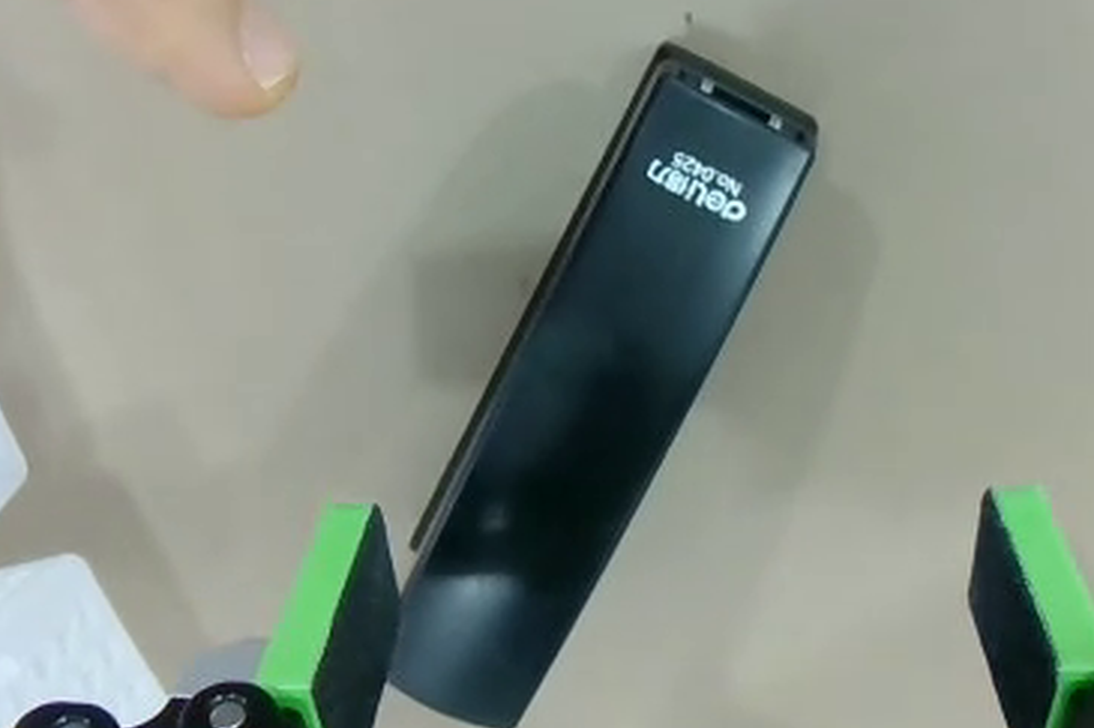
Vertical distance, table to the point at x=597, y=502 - 4.9cm
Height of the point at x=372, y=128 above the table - 0.0cm
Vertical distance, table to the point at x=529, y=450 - 4.8cm
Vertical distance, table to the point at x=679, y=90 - 3.2cm
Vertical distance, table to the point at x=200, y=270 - 0.0cm
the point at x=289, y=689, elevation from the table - 11.7cm
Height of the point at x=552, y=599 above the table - 5.2cm
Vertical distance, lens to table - 19.7cm
